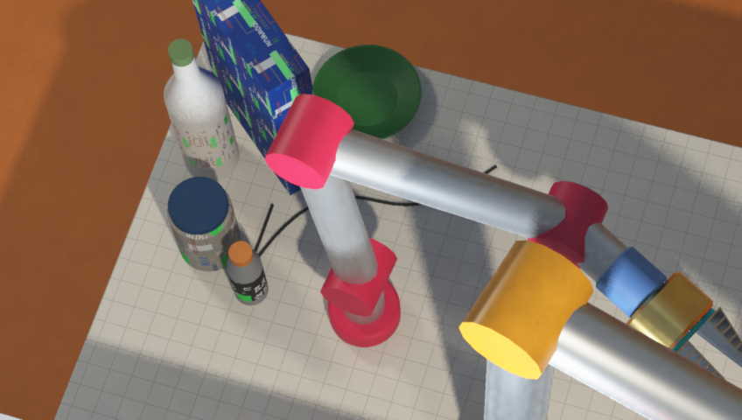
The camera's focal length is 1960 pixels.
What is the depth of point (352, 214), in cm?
226.5
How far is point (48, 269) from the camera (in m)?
3.297
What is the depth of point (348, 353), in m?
2.551
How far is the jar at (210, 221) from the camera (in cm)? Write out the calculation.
Actual size ≈ 8.2 cm
Edges: (173, 234), (234, 214)
Size in the image = √((234 − 173)² + (234 − 214)²) = 64 px
Depth = focal length × actual size / size in the image = 1960 × 8.2 / 64 = 251.1 cm
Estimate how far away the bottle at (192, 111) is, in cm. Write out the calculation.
Actual size ≈ 7.3 cm
Edges: (171, 118), (225, 101)
Size in the image = √((225 − 171)² + (118 − 101)²) = 57 px
Depth = focal length × actual size / size in the image = 1960 × 7.3 / 57 = 251.0 cm
